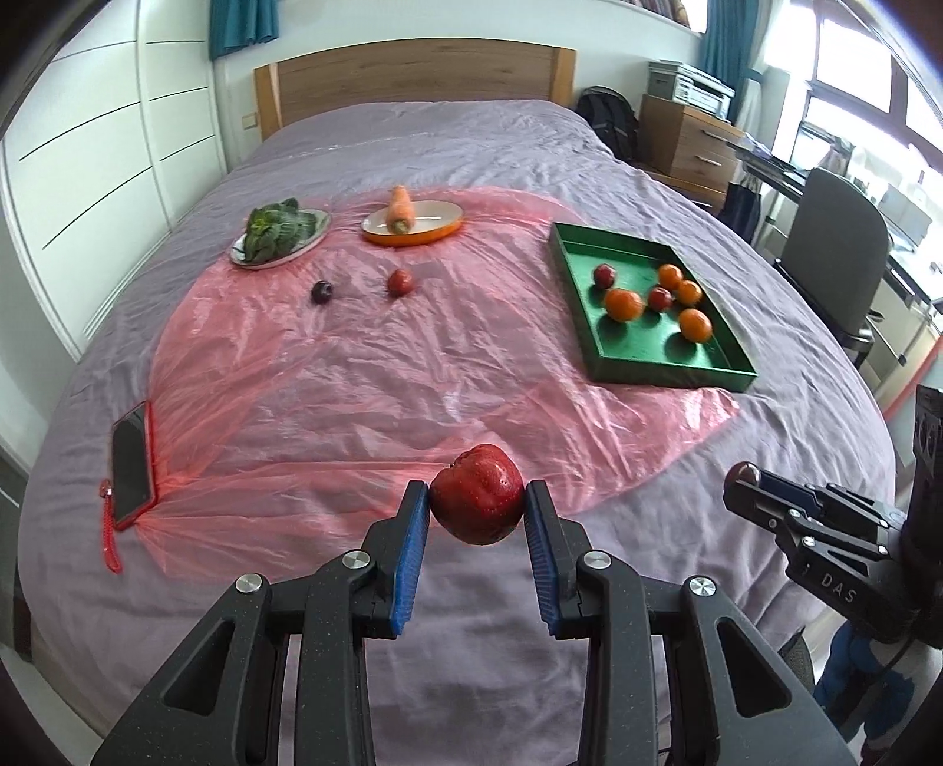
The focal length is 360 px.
Estimate the offset from the camera to the carrot in metres, expressed along x right, y down, z forward.

(-0.111, -0.283, 0.499)

With the camera at the origin and axes x right, y down, z forward, what are the coordinates of the red apple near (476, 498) in metres?

(0.001, 0.031, 0.108)

